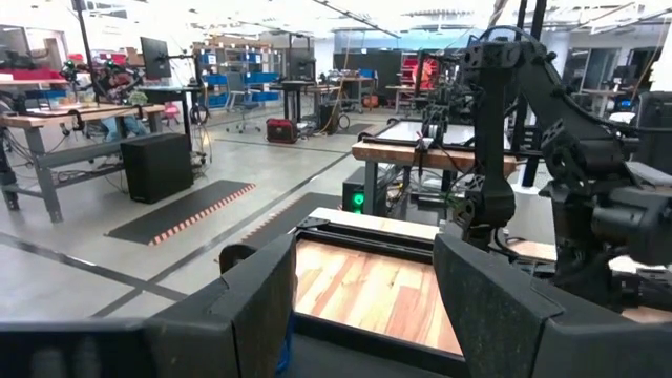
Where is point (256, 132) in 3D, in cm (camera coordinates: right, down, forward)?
(-136.1, -98.9, 569.1)

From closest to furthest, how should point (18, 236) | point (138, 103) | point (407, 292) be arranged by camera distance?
point (407, 292) < point (18, 236) < point (138, 103)

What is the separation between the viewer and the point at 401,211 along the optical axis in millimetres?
2438

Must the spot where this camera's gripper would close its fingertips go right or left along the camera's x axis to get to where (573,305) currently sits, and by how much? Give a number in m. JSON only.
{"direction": "right", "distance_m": 0.034}

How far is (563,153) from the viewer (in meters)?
0.416

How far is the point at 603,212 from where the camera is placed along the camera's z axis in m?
0.387

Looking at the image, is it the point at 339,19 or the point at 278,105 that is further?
the point at 278,105

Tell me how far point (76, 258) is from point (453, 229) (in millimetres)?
2459

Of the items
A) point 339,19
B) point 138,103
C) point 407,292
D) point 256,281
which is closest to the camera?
point 256,281

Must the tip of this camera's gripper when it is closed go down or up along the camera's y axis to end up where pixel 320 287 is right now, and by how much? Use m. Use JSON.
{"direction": "down", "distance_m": 0.149}

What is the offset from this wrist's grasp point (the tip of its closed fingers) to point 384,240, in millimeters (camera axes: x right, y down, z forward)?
(91, 87, 630)

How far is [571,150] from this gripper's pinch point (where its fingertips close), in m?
0.420

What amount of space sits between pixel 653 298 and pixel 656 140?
1.488 metres

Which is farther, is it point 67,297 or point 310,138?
point 310,138

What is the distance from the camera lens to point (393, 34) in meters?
4.969

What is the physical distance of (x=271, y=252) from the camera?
0.292ft

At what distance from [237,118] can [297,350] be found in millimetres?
5880

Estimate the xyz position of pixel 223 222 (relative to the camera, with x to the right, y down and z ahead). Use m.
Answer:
(-0.917, 0.241, 2.710)

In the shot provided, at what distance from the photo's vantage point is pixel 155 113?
3.443 metres

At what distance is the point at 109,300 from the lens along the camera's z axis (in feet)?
5.899

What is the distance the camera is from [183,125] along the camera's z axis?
3.987m

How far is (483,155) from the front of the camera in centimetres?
59.4

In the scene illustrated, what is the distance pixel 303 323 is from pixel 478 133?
0.428m

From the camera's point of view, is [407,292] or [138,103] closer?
[407,292]

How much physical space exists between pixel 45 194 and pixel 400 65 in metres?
4.539

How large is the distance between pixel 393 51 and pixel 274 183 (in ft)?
9.614

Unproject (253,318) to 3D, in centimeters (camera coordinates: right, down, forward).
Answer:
(-1.7, 2.5, 6.7)
